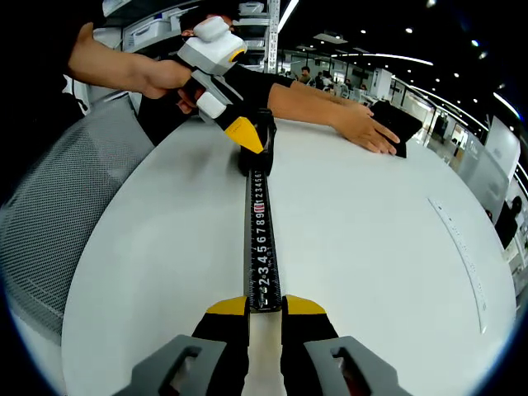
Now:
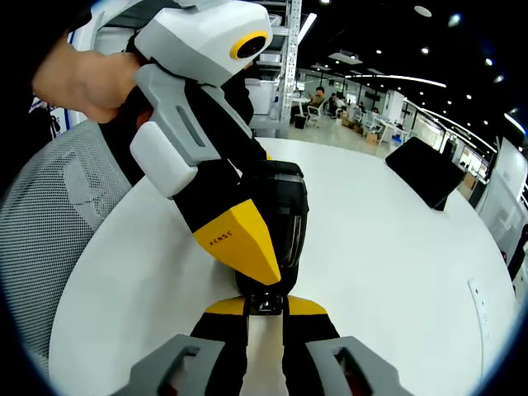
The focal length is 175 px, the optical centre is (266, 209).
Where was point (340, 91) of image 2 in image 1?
[326, 70]
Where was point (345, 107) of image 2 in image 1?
[332, 85]
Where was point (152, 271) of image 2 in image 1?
[187, 179]
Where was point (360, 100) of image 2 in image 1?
[348, 78]
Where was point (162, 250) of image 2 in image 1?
[192, 169]
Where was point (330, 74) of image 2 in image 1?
[316, 54]
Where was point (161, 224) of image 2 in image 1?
[188, 159]
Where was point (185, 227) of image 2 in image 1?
[206, 157]
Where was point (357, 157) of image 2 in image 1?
hidden
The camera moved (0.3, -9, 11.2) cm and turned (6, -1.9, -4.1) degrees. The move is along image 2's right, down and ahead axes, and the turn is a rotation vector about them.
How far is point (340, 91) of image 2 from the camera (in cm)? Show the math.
Match in image 1: (326, 70)
Lens distortion: too large to triangulate
Depth ≈ 450.4 cm
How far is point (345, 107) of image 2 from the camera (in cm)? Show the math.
Match in image 1: (332, 85)
Lens distortion: too large to triangulate
Depth ≈ 443.1 cm
